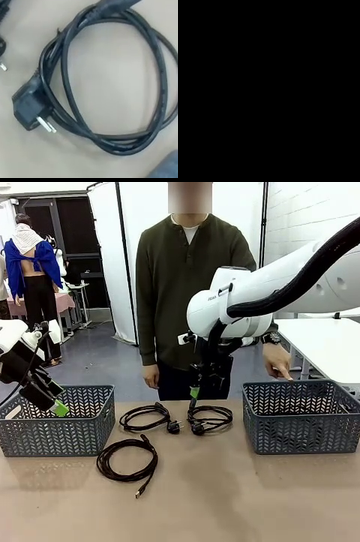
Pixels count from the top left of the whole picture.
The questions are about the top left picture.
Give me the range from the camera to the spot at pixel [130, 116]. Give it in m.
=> It's roughly 0.311 metres from the lens.
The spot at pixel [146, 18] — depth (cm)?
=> Estimated at 31.2 centimetres.
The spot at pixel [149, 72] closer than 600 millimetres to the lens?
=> yes
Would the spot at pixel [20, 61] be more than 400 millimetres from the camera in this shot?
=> no
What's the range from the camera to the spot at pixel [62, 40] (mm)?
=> Its depth is about 279 millimetres.
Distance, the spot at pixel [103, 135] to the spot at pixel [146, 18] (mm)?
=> About 140 millimetres apart.
